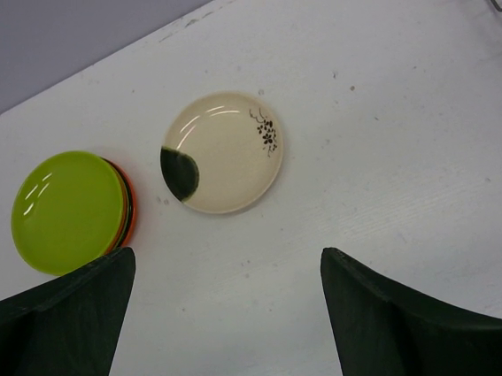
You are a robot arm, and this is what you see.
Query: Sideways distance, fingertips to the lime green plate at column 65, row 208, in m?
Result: 0.21 m to the left
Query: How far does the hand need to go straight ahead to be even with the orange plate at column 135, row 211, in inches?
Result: 8 in
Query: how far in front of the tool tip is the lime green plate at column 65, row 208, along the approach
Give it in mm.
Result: 200 mm
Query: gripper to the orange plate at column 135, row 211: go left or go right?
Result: Left
